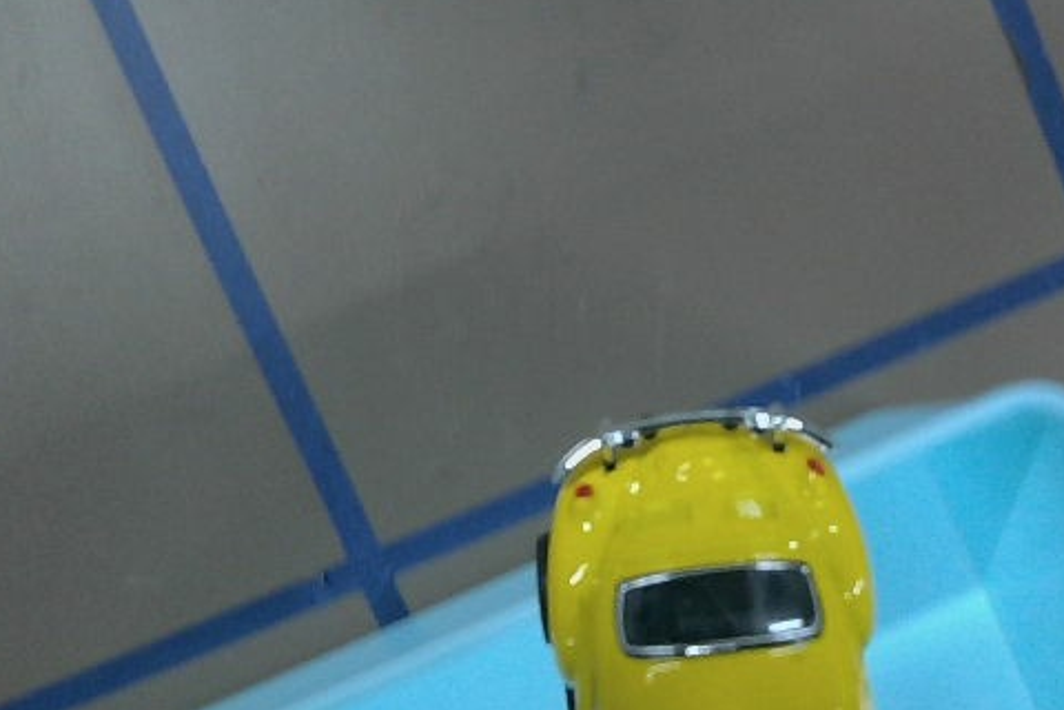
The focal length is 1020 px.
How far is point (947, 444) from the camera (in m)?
0.299
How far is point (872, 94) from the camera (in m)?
0.300
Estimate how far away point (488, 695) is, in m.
0.304
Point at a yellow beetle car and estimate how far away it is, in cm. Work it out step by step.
Pixel: (703, 569)
Opposite edges: (572, 703), (866, 681)
Span in the image = √((866 − 572)² + (703 − 681)²) = 295 px
Physical span ≈ 4.2 cm
Depth = focal length × physical span ÷ span in the image = 1020 × 4.2 ÷ 295 = 14.5 cm
